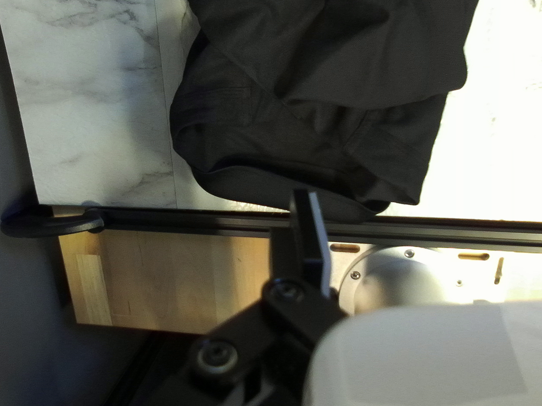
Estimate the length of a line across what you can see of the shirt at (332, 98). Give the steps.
Physical span ≈ 21.4 cm
Edges: (174, 98), (446, 98)
Apparent span = 446 − 174 = 272 px
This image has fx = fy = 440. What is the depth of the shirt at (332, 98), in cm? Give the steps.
Depth = focal length × physical span / apparent span = 440 × 21.4 / 272 = 34.6 cm
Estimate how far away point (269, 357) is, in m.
0.098
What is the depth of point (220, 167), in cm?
38.3
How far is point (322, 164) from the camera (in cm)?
38.1
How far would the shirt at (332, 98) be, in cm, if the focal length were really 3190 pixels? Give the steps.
Depth = focal length × physical span / apparent span = 3190 × 21.4 / 272 = 251.0 cm
